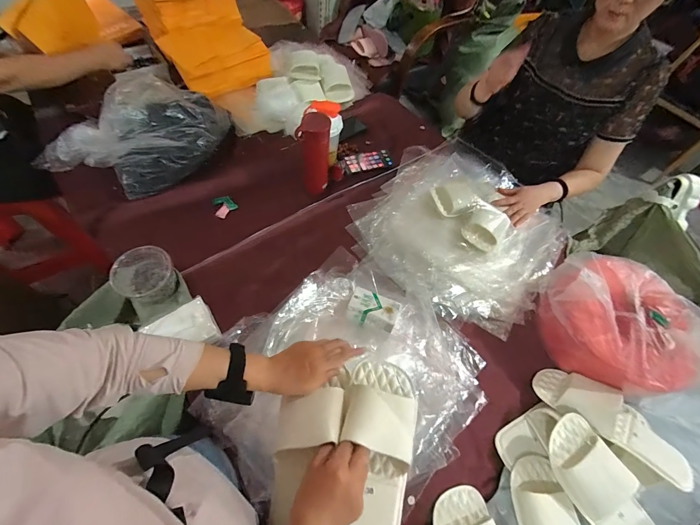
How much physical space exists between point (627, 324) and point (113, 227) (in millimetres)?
1123

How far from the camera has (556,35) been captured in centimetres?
84.4

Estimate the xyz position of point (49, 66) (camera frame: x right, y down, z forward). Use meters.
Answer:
(-0.795, -0.517, 0.850)

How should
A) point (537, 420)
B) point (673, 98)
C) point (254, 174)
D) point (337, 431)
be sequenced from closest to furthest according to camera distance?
point (337, 431) → point (537, 420) → point (254, 174) → point (673, 98)

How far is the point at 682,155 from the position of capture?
1.722 meters

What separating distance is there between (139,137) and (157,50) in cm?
46.6

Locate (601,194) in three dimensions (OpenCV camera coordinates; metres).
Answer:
(1.446, -0.391, 1.851)

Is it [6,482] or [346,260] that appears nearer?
[6,482]

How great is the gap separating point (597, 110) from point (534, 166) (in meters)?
0.196

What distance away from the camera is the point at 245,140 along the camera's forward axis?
926mm

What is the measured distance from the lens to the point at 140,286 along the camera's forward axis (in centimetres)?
66.9

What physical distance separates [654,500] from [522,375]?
11.48 inches

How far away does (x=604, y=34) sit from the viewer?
0.739 meters

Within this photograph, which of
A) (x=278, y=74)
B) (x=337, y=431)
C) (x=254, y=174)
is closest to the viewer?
(x=337, y=431)

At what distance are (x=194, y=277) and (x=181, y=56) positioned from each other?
81.8 cm

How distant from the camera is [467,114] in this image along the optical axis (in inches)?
36.94

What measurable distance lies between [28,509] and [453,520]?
0.606 meters

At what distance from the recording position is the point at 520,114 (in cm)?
92.3

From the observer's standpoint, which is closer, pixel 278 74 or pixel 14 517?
pixel 14 517

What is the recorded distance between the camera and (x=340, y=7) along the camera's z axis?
1.552 meters

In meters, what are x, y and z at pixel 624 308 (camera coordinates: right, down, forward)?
(0.553, 0.092, 0.649)

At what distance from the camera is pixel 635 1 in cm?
66.2

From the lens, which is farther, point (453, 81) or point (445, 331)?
point (453, 81)
